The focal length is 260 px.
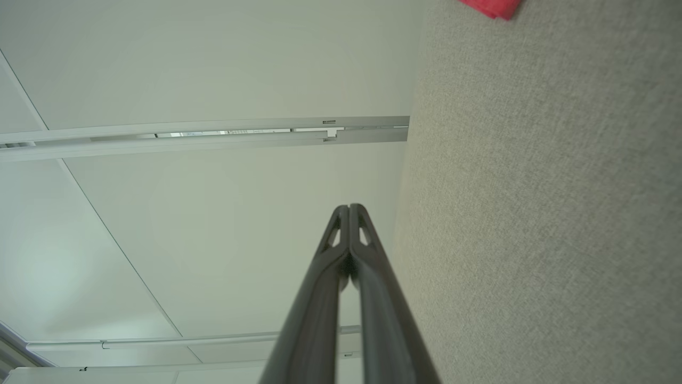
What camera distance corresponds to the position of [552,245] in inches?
5.84

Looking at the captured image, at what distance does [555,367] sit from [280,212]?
77.9 cm

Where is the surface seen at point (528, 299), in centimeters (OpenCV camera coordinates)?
(12.0, 6.9, 16.8)

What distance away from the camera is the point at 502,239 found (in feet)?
0.619

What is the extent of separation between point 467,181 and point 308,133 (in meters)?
0.550

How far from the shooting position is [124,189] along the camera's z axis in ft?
2.491

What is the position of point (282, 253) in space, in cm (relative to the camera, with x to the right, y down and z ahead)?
(-21.7, 22.0, 95.8)

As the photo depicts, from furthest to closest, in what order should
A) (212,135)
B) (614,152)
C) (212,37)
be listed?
(212,135) > (212,37) > (614,152)

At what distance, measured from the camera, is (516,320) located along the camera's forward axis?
17.9cm

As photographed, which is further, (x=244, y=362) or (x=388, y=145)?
(x=244, y=362)

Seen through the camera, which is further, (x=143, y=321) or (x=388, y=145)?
(x=143, y=321)

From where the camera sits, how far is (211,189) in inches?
31.03

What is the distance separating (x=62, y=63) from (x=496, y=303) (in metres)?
0.937

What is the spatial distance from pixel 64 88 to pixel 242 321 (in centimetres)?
104.5

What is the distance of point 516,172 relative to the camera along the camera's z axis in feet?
0.565

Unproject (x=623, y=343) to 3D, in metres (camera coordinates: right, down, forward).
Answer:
(0.129, 0.069, 0.113)

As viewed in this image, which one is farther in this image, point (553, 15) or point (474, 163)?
point (474, 163)

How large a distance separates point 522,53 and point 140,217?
1.011m

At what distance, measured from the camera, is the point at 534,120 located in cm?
15.6

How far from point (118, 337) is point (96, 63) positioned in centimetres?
125.7

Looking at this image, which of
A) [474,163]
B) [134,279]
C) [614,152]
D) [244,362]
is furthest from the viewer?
[244,362]

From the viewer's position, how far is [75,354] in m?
1.243

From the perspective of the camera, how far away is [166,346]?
1251 mm
